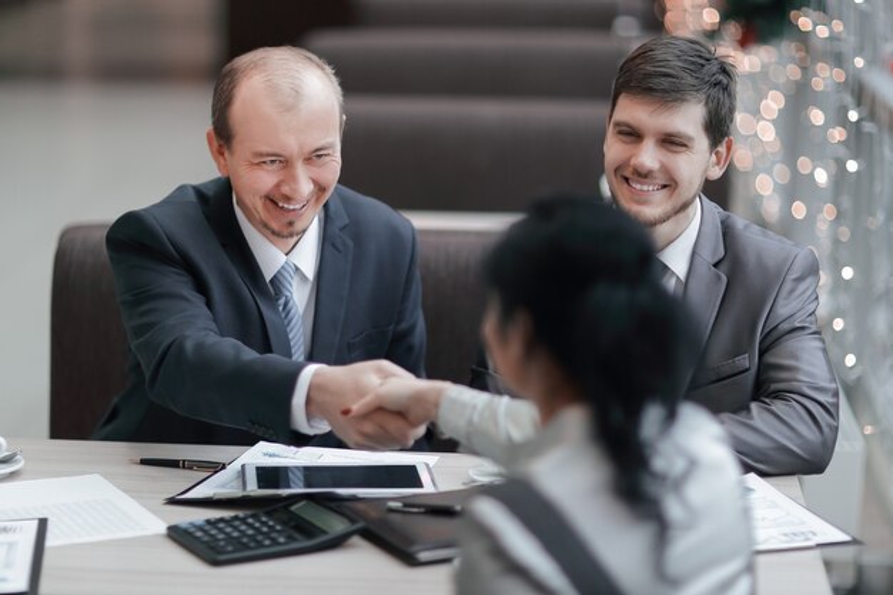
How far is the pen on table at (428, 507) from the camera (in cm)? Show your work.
Edge pixels: (386, 506), (462, 510)
Physical size: about 10.5 cm
Apparent size = sqrt((462 - 386)^2 + (510 - 506)^2) = 76 px
Focal length: about 2210 px
Distance from the camera = focal length * physical size / apparent size = 2210 * 10.5 / 76 = 305.3 cm
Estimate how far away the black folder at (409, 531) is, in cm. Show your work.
Edge pixels: (336, 505), (479, 487)
Physical size: about 19.2 cm
Apparent size = sqrt((479 - 336)^2 + (505 - 487)^2) = 144 px
Distance from the camera = focal length * physical size / apparent size = 2210 * 19.2 / 144 = 294.7 cm
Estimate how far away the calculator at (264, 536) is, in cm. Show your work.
Edge pixels: (183, 548), (352, 519)
Physical size: about 22.8 cm
Apparent size = sqrt((352 - 183)^2 + (548 - 519)^2) = 171 px
Distance from the camera = focal length * physical size / apparent size = 2210 * 22.8 / 171 = 294.7 cm
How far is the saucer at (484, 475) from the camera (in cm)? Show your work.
Edge pixels: (468, 475), (505, 472)
Physical size: about 5.6 cm
Apparent size = sqrt((505 - 468)^2 + (475 - 472)^2) = 37 px
Distance from the camera = focal length * physical size / apparent size = 2210 * 5.6 / 37 = 334.5 cm
